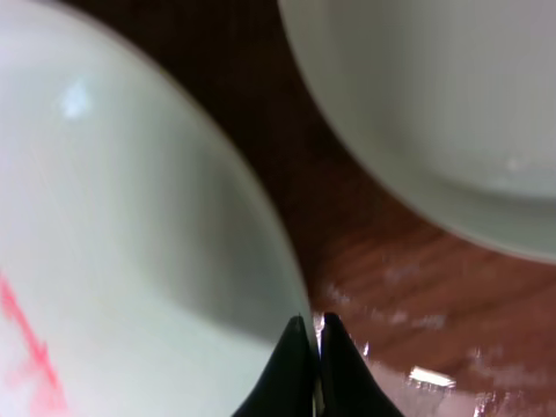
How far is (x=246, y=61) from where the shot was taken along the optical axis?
0.396 ft

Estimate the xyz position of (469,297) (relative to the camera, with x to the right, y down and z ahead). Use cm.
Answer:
(6.7, 3.1, 12.6)

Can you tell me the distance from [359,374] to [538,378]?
0.108m

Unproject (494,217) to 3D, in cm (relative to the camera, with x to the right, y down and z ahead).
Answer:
(7.0, 0.3, 11.6)

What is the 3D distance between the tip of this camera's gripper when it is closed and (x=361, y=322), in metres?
0.047

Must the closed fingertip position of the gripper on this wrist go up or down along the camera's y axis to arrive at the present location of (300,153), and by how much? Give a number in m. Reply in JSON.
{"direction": "up", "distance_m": 0.053}

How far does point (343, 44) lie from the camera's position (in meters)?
0.113

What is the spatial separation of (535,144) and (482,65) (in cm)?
3.0

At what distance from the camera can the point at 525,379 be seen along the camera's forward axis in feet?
0.422

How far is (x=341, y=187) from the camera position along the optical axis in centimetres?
12.4

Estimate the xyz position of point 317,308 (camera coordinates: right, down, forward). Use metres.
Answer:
(0.015, 0.036, 0.135)

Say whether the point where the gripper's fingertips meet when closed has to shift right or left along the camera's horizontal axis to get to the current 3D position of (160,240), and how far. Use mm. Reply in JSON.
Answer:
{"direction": "left", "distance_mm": 47}

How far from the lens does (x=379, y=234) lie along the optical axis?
0.413 ft

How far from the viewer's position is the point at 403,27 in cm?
11.1

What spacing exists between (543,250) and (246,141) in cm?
10.2

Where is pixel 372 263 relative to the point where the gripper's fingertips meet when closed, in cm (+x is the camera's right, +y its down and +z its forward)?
(2.6, -1.5, 3.4)

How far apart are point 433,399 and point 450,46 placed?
123 mm

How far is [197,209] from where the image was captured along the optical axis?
5.06 inches

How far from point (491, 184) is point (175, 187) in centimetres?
10.4

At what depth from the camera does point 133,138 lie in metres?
0.126

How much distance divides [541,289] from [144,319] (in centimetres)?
14.1

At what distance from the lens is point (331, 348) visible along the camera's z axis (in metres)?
0.072
